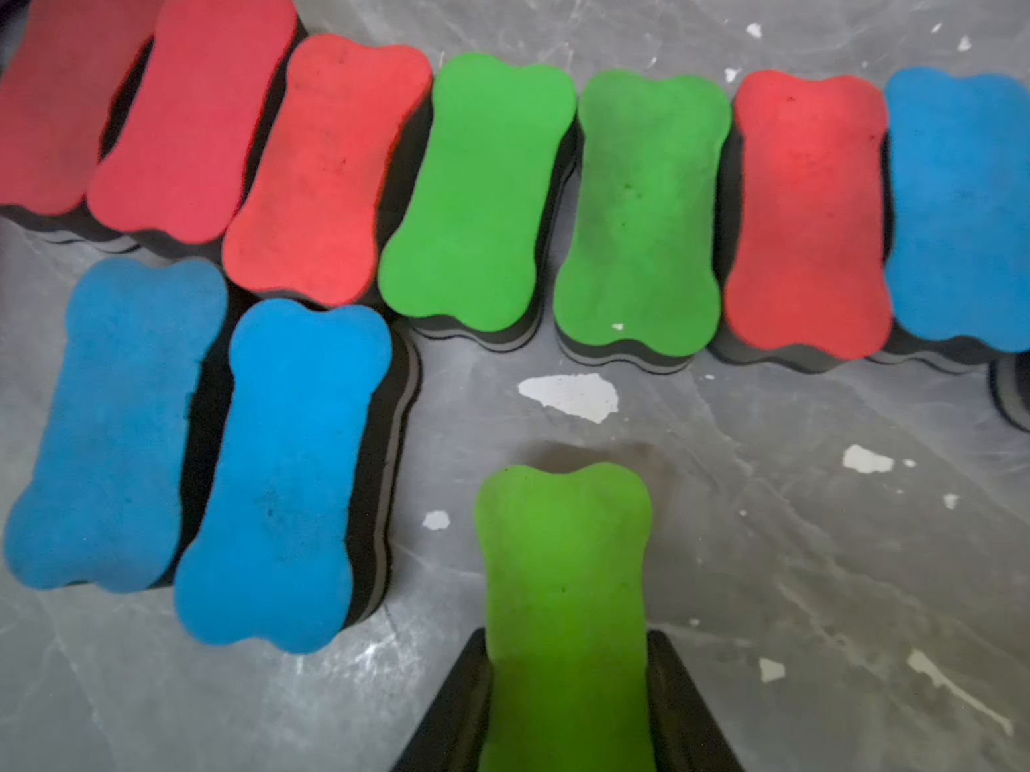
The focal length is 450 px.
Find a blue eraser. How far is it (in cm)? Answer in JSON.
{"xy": [965, 271], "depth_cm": 10.5}
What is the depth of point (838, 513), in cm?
11.3
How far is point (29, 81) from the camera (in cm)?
11.7
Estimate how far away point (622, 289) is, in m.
0.103
